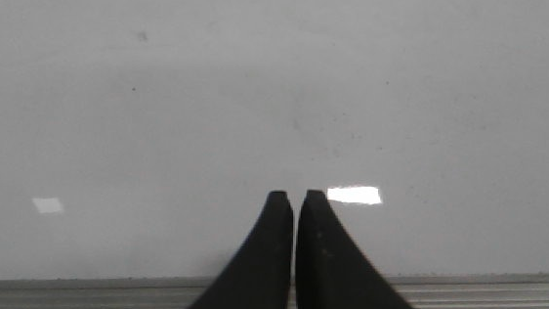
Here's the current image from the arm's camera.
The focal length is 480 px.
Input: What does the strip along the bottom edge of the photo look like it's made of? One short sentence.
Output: It looks like metal.
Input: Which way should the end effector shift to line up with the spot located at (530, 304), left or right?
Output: right
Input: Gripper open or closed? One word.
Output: Closed
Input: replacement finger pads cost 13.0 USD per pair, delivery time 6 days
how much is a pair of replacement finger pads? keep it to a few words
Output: 13.0 USD per pair
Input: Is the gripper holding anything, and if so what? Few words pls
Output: nothing that can be seen
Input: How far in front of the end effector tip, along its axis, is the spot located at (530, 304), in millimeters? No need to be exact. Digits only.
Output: 17
